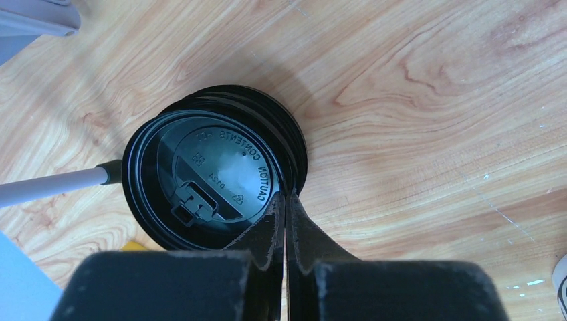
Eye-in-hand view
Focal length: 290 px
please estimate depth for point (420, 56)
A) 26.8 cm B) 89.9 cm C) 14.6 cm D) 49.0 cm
C)
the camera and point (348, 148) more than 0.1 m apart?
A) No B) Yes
B)
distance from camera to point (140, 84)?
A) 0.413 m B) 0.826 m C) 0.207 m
C)
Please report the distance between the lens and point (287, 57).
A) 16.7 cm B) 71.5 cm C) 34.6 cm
A)
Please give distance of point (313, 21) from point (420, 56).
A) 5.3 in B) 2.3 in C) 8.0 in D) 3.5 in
B)
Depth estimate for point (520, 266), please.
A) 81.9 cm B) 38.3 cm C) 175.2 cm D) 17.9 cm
D)
